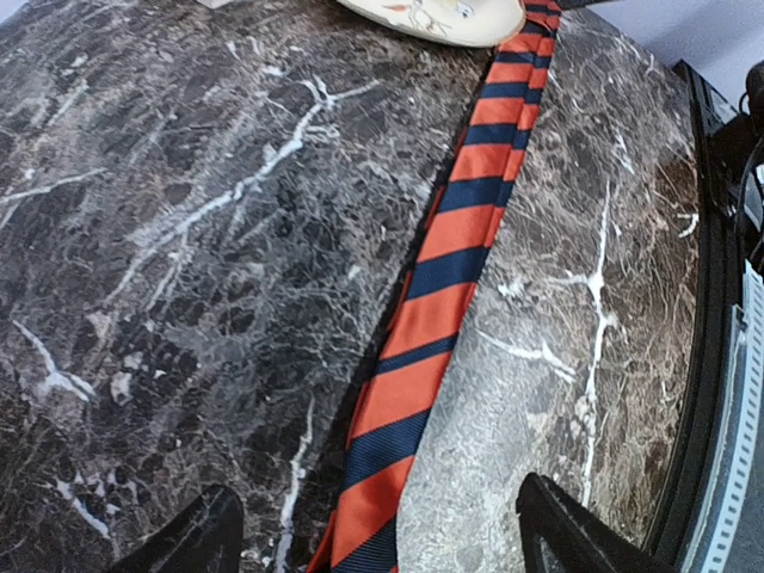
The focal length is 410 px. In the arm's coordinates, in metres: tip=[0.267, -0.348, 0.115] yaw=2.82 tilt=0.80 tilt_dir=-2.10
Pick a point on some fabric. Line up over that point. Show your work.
Fabric: at (396, 400)
Where the gripper would land: (340, 475)
Gap right in the image ≈ 0.027 m
Gap up in the image ≈ 0.035 m
Image right, in the arm's axes = (cos(yaw), sin(yaw)) = (cos(2.82), sin(2.82)) = (-0.949, 0.316)
Image up, in the arm's axes = (-sin(yaw), cos(yaw)) = (-0.316, -0.949)
Move = gap right * image right + gap up * image up = 0.027 * (-0.949, 0.316) + 0.035 * (-0.316, -0.949) = (-0.037, -0.025) m
New position = tip + move = (0.267, -0.348) + (-0.037, -0.025) = (0.230, -0.373) m
Distance to move = sqrt((-0.037)^2 + (-0.025)^2) = 0.045 m
Lined up before moving (within 0.02 m)? 0.045 >= 0.02, so no
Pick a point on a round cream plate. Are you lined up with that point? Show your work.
Round cream plate: at (460, 23)
Where the gripper would land: (340, 475)
Gap right in the image ≈ 0.094 m
Gap up in the image ≈ 0.339 m
Image right, in the arm's axes = (cos(yaw), sin(yaw)) = (cos(2.82), sin(2.82)) = (-0.949, 0.316)
Image up, in the arm's axes = (-sin(yaw), cos(yaw)) = (-0.316, -0.949)
Move = gap right * image right + gap up * image up = 0.094 * (-0.949, 0.316) + 0.339 * (-0.316, -0.949) = (-0.196, -0.292) m
New position = tip + move = (0.267, -0.348) + (-0.196, -0.292) = (0.071, -0.640) m
Distance to move = sqrt((-0.196)^2 + (-0.292)^2) = 0.352 m
Lined up (within 0.02 m)? 0.352 >= 0.02, so no
